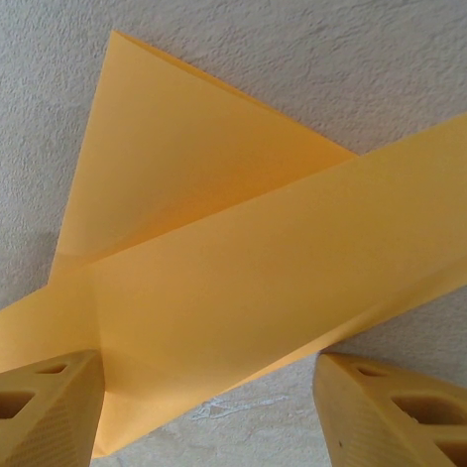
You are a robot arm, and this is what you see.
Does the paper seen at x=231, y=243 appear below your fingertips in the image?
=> no
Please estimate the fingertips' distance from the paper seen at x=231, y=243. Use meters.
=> 0.036
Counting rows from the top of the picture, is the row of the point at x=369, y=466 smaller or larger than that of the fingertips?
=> larger
